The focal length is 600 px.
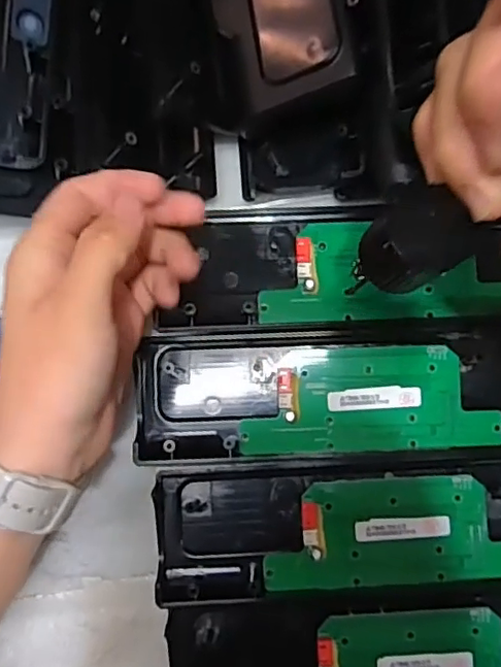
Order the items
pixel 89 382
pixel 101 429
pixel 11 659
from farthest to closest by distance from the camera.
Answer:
pixel 11 659
pixel 101 429
pixel 89 382

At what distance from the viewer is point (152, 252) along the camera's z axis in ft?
0.928

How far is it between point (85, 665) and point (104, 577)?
46 millimetres

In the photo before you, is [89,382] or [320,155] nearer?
[89,382]

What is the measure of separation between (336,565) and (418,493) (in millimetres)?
57

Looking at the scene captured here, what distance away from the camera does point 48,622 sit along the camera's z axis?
0.987 feet

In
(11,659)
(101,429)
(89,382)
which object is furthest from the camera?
(11,659)

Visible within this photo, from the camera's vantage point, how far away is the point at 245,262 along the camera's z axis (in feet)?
1.093

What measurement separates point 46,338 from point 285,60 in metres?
0.174

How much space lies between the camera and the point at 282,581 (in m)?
0.295

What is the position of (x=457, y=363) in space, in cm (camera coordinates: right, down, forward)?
(10.9, 1.7, 31.1)

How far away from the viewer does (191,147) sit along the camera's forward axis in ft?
1.108

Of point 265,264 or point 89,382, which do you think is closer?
point 89,382

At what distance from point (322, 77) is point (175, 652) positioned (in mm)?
292

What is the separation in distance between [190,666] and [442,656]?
130 mm

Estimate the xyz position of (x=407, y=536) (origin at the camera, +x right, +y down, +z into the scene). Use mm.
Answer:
(82, 107, 299)

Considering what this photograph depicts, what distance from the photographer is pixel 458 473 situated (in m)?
0.306

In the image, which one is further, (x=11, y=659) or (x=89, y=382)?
(x=11, y=659)

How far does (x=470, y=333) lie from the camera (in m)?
0.322

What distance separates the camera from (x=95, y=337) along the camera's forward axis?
22.7cm

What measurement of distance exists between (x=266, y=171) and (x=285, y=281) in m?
0.063

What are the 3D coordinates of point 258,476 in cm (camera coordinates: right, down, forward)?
(0.4, 7.8, 31.2)

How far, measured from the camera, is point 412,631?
0.288 meters
